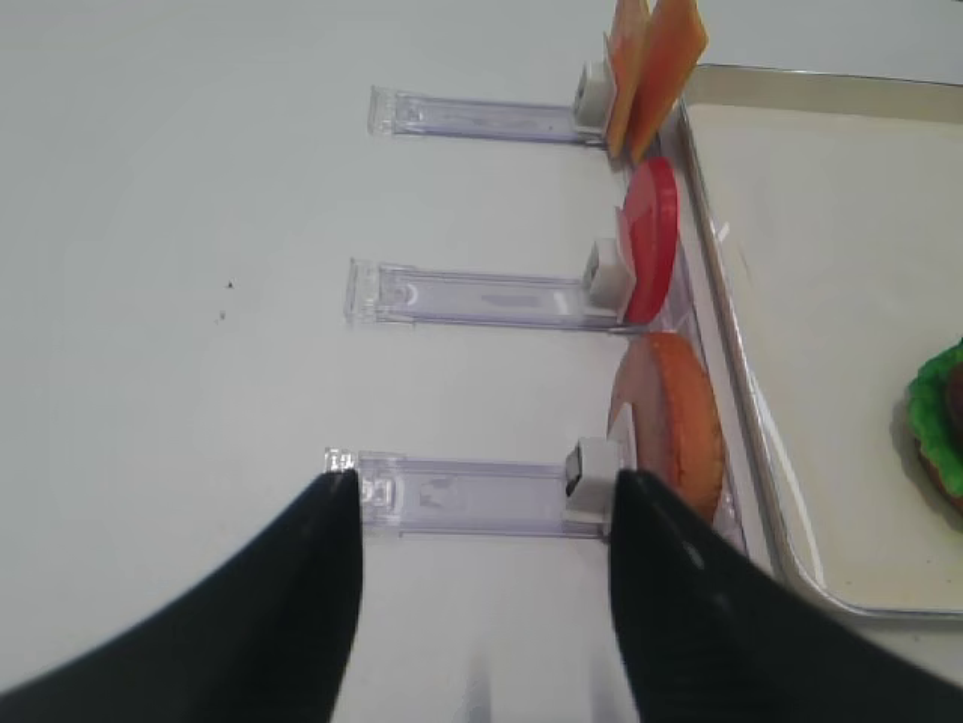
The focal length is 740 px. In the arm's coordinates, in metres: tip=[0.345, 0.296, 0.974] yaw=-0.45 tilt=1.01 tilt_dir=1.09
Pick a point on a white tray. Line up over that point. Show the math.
White tray: pixel (828, 176)
Spot straight below the gripper: (459, 718)
Offset right in the picture ≈ 0.234 m
Offset up in the picture ≈ 0.313 m
Picture right, in the arm's axes = (cos(yaw), sin(yaw)) = (cos(-0.45), sin(-0.45)) = (0.900, -0.435)
Picture up, in the arm's axes = (-sin(yaw), cos(yaw)) = (0.435, 0.900)
Move = offset right × picture right + offset up × picture up = 0.234 × (0.900, -0.435) + 0.313 × (0.435, 0.900) = (0.347, 0.180) m
New position = tip + move = (0.345, 0.296) + (0.347, 0.180) = (0.692, 0.476) m
Length of the move = √(0.347² + 0.180²) = 0.391 m
Already lined up (within 0.02 m)? 0.391 ≥ 0.02, so no
